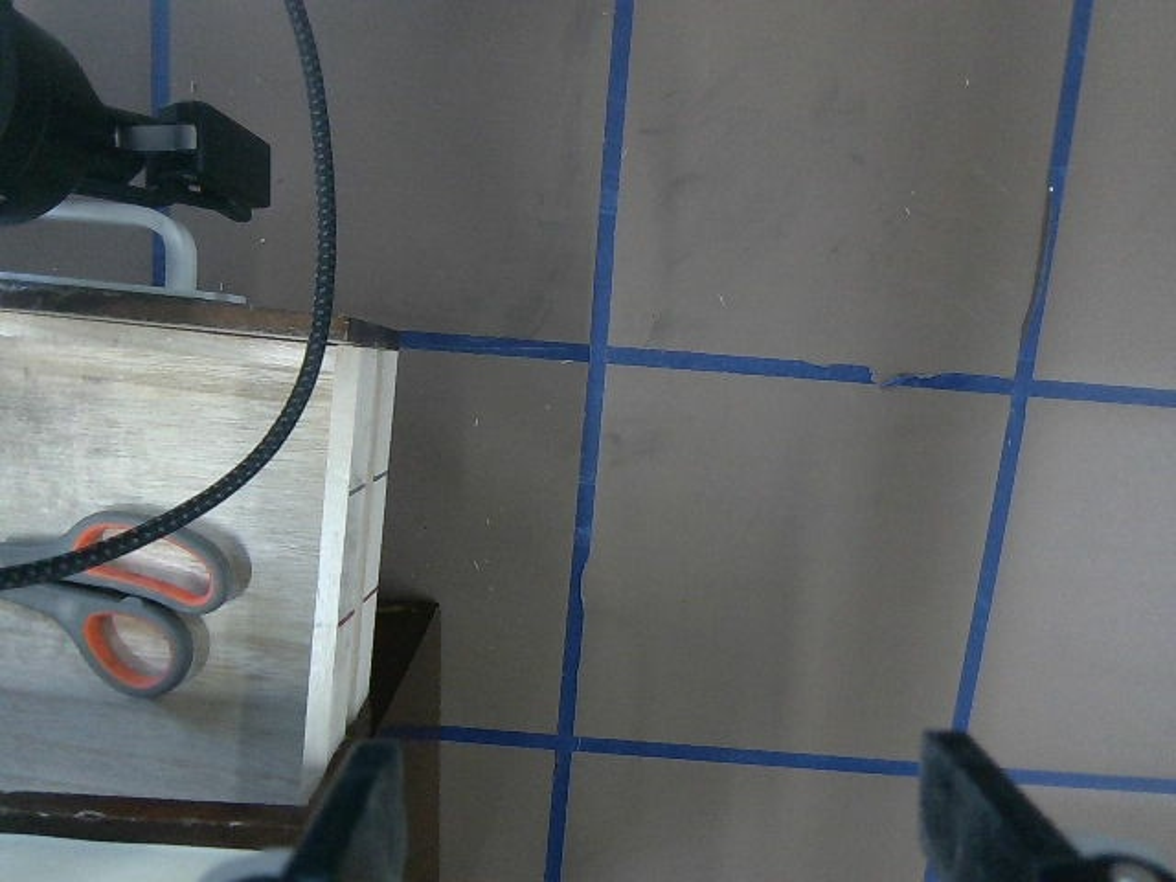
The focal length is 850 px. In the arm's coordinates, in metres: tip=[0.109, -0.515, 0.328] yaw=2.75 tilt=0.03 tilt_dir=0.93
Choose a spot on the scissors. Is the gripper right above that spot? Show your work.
Scissors: at (124, 610)
Where the gripper would land: (621, 470)
Error right in the picture ≈ -0.216 m
Error up in the picture ≈ -0.035 m
Picture right, in the arm's axes = (cos(yaw), sin(yaw)) = (cos(2.75), sin(2.75)) = (-0.924, 0.382)
Picture up, in the arm's axes = (-sin(yaw), cos(yaw)) = (-0.382, -0.924)
Move = error right * picture right + error up * picture up = -0.216 * (-0.924, 0.382) + (-0.035) * (-0.382, -0.924) = (0.213, -0.050) m
Goal = tip + move = (0.109, -0.515) + (0.213, -0.050) = (0.322, -0.565) m
Length of the move = sqrt(0.213^2 + (-0.050)^2) = 0.219 m
Lined up (within 0.02 m)? 0.219 >= 0.02, so no
